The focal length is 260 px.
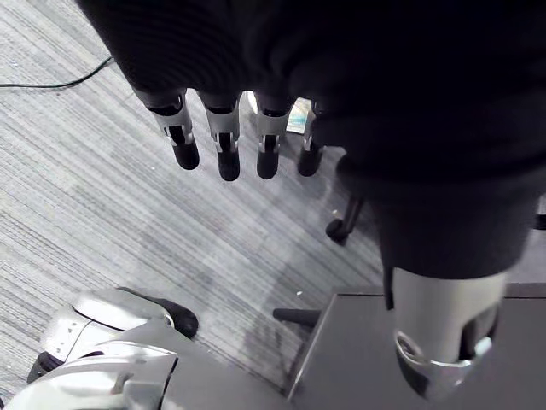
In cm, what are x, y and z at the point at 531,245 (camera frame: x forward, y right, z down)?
(65.5, 64.5, 8.1)

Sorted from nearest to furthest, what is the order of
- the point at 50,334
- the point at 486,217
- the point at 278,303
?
the point at 486,217 < the point at 50,334 < the point at 278,303

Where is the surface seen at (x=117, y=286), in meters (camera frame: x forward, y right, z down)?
(0.533, -0.334, 0.150)

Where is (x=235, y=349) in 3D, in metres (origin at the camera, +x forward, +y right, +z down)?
(0.603, -0.104, 0.317)

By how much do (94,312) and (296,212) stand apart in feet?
1.73

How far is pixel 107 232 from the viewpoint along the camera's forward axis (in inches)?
21.26

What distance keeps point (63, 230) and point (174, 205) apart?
21.1cm

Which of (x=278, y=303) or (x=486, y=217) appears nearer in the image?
(x=486, y=217)

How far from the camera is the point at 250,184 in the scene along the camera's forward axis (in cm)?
69.9

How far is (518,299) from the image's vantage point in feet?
0.72

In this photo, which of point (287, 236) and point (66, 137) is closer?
point (66, 137)

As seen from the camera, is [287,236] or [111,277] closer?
[111,277]

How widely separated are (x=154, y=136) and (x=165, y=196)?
14.8 centimetres

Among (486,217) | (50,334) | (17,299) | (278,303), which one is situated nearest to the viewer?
(486,217)

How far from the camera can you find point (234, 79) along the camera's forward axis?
0.07 m

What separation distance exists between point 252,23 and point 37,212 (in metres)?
0.65

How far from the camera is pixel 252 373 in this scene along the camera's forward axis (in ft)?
1.99

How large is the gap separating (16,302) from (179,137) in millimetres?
576

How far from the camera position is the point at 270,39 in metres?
0.05

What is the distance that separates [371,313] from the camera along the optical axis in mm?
348

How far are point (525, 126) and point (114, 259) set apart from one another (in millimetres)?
637

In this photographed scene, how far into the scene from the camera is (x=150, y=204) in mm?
583

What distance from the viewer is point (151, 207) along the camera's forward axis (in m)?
0.58
